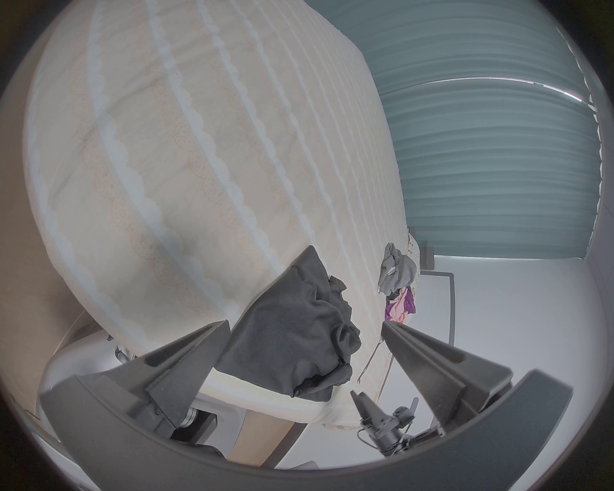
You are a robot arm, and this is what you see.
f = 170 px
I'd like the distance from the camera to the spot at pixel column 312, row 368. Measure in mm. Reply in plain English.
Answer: The spot at pixel column 312, row 368 appears at a camera distance of 250 mm.
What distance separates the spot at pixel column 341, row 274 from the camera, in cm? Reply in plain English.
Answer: Relative to the camera, the spot at pixel column 341, row 274 sits at a depth of 33.7 cm.
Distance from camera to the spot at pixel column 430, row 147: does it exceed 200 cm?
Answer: Nope
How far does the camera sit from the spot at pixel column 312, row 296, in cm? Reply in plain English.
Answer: In camera coordinates, the spot at pixel column 312, row 296 has a depth of 23.8 cm.
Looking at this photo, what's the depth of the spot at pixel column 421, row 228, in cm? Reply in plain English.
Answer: From where the picture was taken, the spot at pixel column 421, row 228 is about 158.6 cm away.
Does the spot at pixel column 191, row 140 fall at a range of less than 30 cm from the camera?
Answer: Yep
